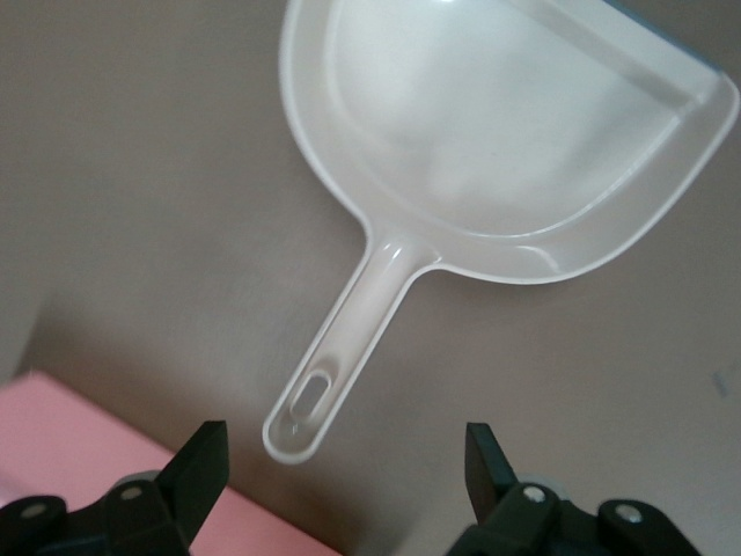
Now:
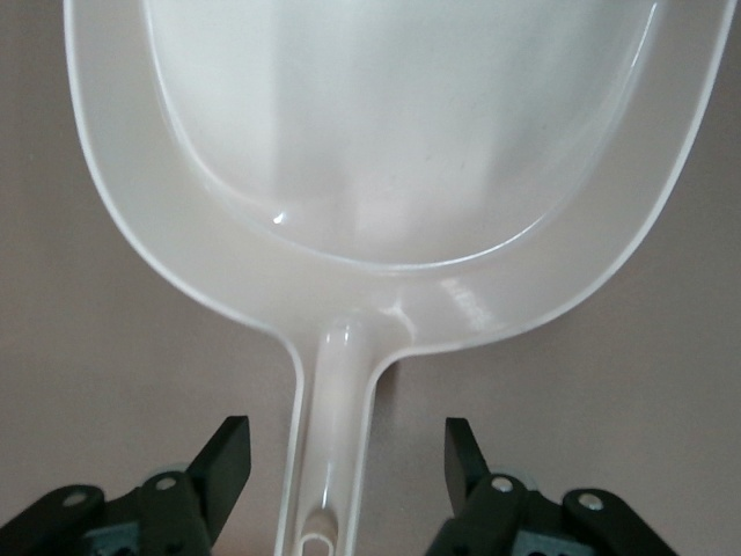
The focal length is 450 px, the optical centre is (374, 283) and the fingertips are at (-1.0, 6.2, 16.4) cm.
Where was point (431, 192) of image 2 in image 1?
[481, 180]
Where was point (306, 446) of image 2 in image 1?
[341, 309]
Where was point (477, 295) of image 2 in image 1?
[490, 258]
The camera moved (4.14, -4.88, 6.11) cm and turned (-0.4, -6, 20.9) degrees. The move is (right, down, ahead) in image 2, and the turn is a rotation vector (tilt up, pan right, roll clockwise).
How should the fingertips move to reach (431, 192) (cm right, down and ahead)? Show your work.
Same point in image 1: (481, 180)
Lens distortion: small
Corrected for the turn = (481, 180) rotated by (0.4, 6, -20.9) degrees = (485, 133)
Parallax in y = 133 - 192 = -59 px
Pixels from centre = 133 - 283 = -150 px
Depth = (focal length * move down - pixels from centre * move ahead) / parallax = (450 * (-4.88) - (-150) * 6.11) / (-59) = (-2196 - (-916.5)) / (-59) = -1279.5 / (-59) = 21.7 cm
Right of the camera = (x - centre x) * depth / focal length = (431 - 374) * 21.7 / 450 = 2.7 cm
Down from the camera = (y - centre y) * depth / focal length = (192 - 283) * 21.7 / 450 = -4.4 cm
Offset = (right, down, depth) - fingertips = (2.7, -4.4, 21.7) - (-1.0, 6.2, 16.4) = (3.7, -10.6, 5.3) cm
Between the fingers? no
